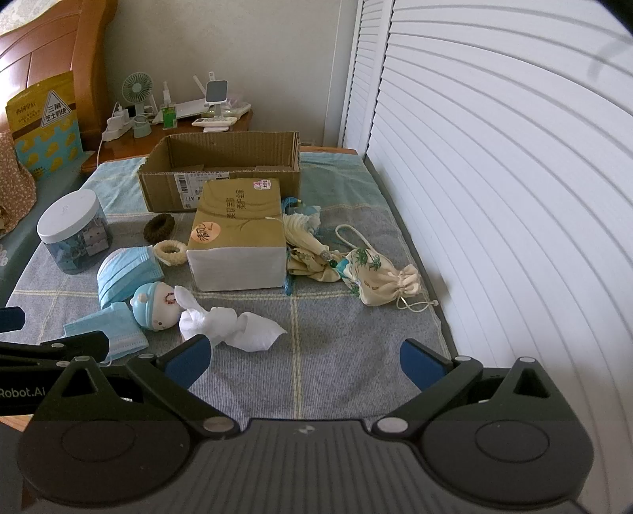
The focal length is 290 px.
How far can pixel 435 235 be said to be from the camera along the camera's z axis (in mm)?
332

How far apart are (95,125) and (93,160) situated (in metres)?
0.184

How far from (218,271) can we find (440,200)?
26.2 cm

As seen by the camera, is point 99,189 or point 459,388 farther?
point 99,189

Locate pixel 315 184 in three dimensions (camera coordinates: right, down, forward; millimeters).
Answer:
(14, -141, 456)

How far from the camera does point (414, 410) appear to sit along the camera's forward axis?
0.060m

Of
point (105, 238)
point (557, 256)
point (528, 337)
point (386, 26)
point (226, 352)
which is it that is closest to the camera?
point (557, 256)

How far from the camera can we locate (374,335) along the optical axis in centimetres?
27.5

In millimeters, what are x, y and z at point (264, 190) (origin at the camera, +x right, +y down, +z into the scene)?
(-48, -95, 329)

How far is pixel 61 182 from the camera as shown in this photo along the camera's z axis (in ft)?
1.981

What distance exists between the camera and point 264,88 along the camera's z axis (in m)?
0.898

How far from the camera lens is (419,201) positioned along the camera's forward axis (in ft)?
1.209

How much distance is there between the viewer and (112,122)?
708mm

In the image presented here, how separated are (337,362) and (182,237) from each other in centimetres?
24.7

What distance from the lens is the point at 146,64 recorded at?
29.33 inches

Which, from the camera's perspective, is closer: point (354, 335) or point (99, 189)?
point (354, 335)

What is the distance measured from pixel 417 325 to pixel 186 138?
445 millimetres

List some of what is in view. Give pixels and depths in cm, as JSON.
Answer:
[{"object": "tissue pack", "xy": [237, 237], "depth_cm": 27.0}, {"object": "white sock", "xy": [234, 324], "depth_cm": 24.0}, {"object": "printed drawstring pouch", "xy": [372, 280], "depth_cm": 29.0}]
